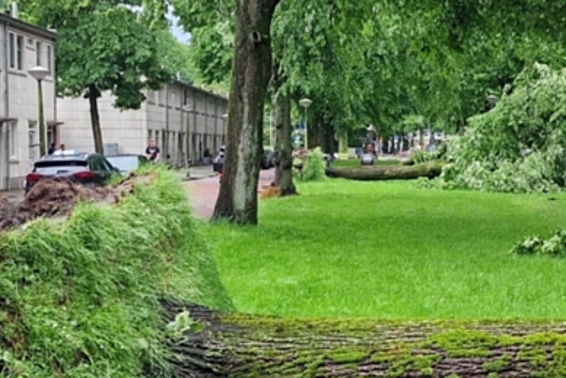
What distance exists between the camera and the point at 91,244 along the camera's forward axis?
4.32 metres

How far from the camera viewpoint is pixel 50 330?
3.71m

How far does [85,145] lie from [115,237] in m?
52.5

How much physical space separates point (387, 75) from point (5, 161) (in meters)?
15.3

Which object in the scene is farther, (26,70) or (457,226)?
(26,70)

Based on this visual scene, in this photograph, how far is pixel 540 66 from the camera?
31.8m

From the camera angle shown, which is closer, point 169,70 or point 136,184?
point 136,184

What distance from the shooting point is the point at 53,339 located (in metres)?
3.70

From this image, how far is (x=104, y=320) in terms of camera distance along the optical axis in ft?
13.3

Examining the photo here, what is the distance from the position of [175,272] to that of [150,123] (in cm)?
5472

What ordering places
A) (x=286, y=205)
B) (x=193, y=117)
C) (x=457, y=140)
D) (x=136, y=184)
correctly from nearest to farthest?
(x=136, y=184) < (x=286, y=205) < (x=457, y=140) < (x=193, y=117)

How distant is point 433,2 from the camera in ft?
54.1

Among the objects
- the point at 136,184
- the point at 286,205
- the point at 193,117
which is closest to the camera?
the point at 136,184

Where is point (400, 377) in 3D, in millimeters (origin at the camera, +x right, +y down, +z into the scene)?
(553, 890, 4279)

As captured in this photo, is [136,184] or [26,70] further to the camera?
[26,70]

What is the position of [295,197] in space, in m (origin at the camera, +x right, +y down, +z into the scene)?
(0.35, 0.24, 25.48)

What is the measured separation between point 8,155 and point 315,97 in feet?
40.4

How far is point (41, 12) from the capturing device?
155 feet

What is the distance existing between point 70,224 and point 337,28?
40.1ft

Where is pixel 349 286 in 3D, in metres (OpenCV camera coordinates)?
(0.70, 1.04, 9.69)

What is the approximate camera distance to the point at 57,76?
48.5 meters

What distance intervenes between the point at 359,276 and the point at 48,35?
108ft

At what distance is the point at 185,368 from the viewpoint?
4503 mm
